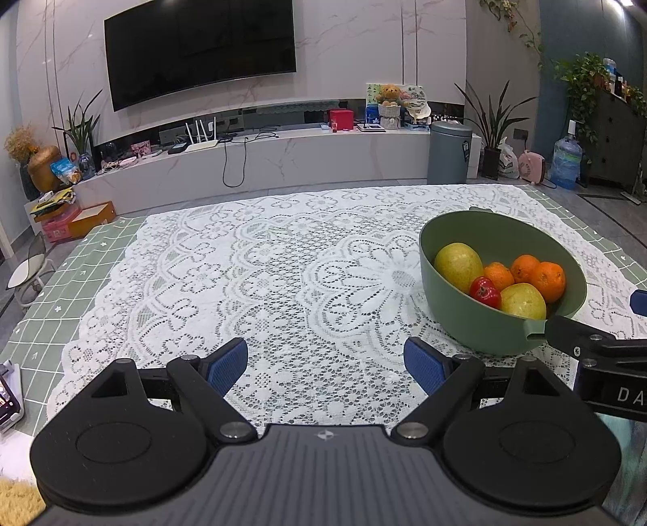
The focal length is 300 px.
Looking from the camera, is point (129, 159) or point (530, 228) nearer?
point (530, 228)

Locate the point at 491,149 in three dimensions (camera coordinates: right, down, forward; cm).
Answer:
(116.4, -84.4, 176.7)

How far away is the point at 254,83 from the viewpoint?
61.48 inches

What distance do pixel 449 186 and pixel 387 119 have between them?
52.03 inches

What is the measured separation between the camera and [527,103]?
5.672ft

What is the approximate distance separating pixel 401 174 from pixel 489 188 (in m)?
1.210

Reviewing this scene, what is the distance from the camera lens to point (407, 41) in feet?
4.874

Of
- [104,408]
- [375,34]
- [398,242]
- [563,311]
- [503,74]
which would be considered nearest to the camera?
[104,408]

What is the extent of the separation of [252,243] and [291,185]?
1.357 metres

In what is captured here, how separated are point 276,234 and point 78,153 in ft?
6.690

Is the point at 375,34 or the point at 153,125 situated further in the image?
the point at 153,125

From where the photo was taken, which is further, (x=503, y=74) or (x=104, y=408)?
(x=503, y=74)

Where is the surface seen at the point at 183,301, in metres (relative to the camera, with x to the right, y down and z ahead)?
(-0.181, 0.040, 0.355)

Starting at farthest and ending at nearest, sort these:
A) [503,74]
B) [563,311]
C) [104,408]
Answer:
[503,74] → [563,311] → [104,408]

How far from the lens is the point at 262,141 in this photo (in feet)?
5.147

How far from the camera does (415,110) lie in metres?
1.704

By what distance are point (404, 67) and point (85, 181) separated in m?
2.253

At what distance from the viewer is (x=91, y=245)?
504 millimetres

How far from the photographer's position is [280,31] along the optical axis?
1.324m

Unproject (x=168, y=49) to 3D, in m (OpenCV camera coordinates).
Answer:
(-0.937, -1.322, 1.261)

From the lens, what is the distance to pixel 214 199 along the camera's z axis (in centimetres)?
167.1

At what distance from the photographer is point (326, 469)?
0.049 m

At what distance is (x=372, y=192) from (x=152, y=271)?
1.458ft
